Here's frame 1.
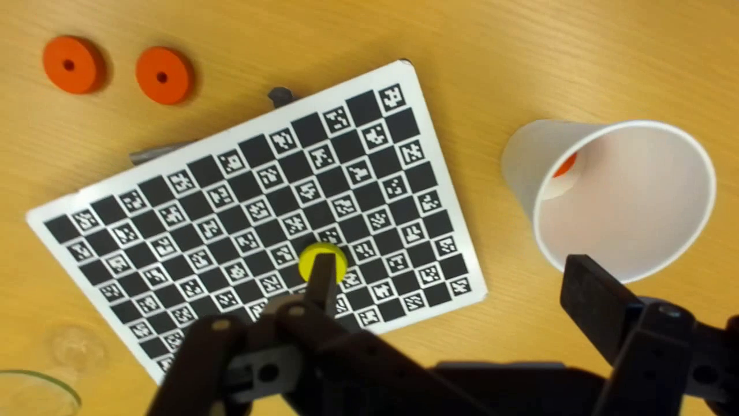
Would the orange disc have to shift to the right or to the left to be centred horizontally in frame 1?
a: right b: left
a

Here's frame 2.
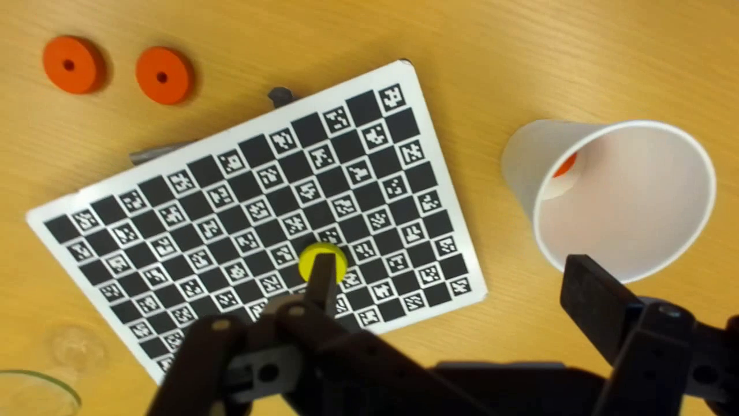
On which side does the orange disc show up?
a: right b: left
b

